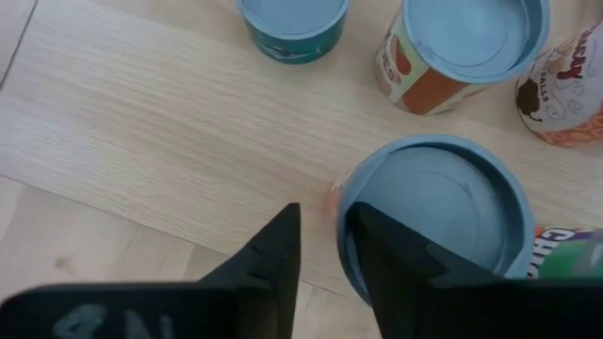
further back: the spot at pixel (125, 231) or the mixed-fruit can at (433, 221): the spot at pixel (125, 231)
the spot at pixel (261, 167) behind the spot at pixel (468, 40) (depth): 4.6 cm
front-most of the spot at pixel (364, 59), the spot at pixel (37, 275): the spot at pixel (364, 59)
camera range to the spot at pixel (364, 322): 22.3 cm
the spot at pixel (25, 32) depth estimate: 19.9 cm
